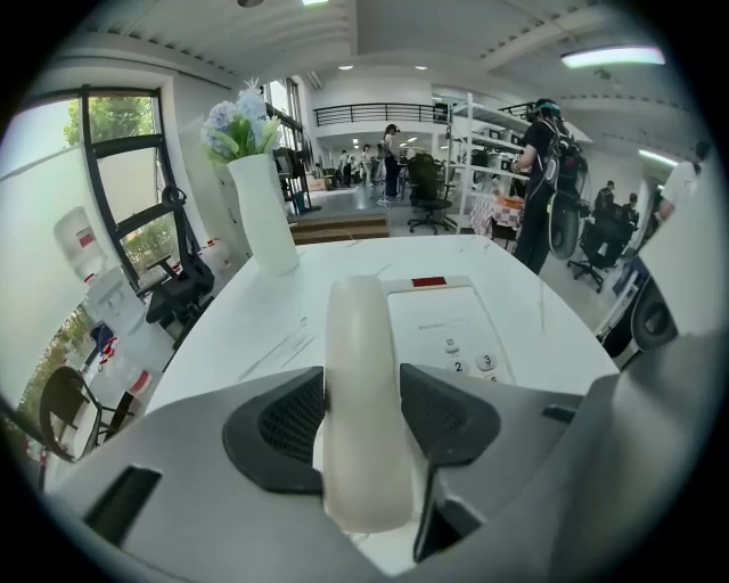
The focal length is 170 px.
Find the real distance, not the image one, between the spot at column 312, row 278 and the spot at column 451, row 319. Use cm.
26.0 cm.
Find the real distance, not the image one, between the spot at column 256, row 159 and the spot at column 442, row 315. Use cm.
37.1 cm.
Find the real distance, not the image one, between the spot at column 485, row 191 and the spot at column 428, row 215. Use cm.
92.4 cm.
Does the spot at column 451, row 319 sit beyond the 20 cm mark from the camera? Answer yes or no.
No.
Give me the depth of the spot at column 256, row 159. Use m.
0.231 m.
